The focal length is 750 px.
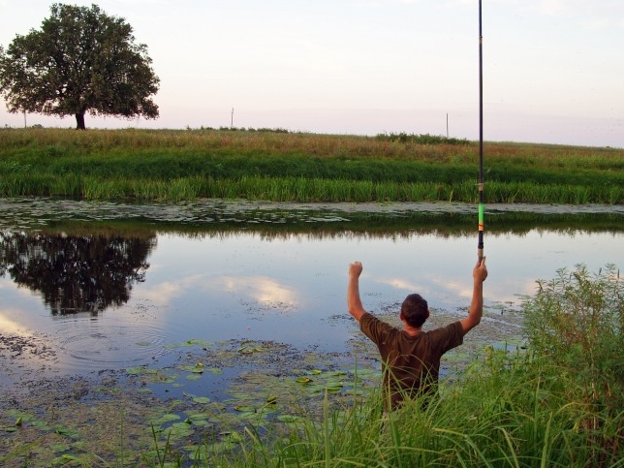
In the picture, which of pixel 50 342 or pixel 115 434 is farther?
pixel 50 342

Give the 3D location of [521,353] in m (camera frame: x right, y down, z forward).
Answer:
(2.05, 1.16, 7.27)

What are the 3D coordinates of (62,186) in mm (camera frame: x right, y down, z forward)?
(-8456, -1606, 25597)

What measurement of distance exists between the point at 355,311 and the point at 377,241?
37.7 feet

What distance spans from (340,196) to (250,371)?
19073 millimetres

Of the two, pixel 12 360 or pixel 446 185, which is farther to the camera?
pixel 446 185

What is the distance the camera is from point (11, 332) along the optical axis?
324 inches

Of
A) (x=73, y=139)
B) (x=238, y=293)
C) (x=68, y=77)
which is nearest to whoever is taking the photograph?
(x=238, y=293)

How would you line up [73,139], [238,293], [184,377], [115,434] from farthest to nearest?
[73,139] → [238,293] → [184,377] → [115,434]

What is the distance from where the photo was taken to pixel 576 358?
4.14 meters

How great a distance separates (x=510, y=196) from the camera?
27881 millimetres

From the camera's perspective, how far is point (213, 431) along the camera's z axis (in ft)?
17.1

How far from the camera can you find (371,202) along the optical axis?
83.6ft

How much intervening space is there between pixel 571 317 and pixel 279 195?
20617 mm

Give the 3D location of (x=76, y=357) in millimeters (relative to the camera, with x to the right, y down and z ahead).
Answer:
(-2296, 1198, 7302)

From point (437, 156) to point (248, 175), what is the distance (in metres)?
11.1

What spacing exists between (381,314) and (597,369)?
548 centimetres

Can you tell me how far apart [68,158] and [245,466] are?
92.7 feet

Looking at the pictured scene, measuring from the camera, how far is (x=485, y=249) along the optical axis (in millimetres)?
15764

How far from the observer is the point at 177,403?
5.93 meters

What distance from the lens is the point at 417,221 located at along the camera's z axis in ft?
67.8

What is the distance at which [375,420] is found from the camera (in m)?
3.90

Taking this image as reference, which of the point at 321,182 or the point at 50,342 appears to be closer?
the point at 50,342
